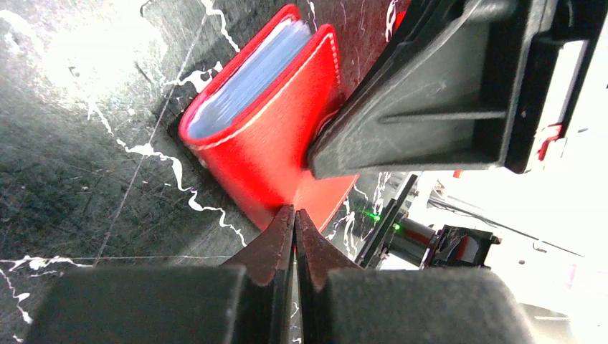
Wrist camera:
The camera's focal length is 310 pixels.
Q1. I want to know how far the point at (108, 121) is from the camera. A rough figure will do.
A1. 9 centimeters

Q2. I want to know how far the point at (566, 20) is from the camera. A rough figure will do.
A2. 11 centimeters

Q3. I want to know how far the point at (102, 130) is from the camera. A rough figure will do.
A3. 9 centimeters

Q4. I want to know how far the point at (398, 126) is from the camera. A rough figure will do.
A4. 14 centimeters

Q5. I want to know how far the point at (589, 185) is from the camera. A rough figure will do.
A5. 54 centimeters

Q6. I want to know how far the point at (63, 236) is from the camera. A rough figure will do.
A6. 9 centimeters

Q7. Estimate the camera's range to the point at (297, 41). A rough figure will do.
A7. 13 centimeters

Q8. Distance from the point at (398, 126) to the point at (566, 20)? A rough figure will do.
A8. 7 centimeters

